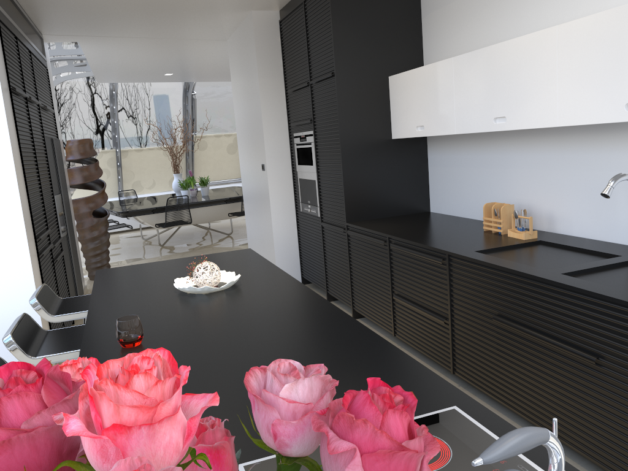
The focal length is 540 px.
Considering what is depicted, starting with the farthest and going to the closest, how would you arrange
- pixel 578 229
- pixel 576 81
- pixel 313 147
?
pixel 313 147 → pixel 578 229 → pixel 576 81

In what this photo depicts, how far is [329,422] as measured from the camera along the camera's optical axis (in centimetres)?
29

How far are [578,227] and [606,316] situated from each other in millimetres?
1247

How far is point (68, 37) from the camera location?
598 centimetres

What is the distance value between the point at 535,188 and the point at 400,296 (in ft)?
3.78

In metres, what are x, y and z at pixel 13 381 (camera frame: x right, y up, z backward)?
(-0.15, -0.07, -0.27)

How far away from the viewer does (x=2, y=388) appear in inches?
10.6

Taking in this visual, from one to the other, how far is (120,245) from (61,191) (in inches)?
180

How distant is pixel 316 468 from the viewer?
312mm

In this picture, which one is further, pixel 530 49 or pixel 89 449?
pixel 530 49

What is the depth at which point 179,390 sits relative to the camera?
244 mm

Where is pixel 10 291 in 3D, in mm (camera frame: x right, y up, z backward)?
(-2084, -381, -3729)

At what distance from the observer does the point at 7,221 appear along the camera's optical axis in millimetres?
3668

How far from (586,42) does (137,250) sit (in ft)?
25.9

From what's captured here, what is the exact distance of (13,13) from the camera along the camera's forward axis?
4896 millimetres

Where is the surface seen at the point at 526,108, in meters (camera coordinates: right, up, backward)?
(1.20, 0.72, -3.08)

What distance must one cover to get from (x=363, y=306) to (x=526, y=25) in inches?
93.5

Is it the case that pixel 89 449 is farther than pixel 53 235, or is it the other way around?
pixel 53 235

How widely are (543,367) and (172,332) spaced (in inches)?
66.8

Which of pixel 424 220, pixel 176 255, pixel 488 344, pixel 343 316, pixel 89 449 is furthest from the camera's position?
pixel 176 255

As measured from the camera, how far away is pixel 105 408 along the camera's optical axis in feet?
0.75

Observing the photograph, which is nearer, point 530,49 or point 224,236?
point 530,49

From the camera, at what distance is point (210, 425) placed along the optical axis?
0.38 m
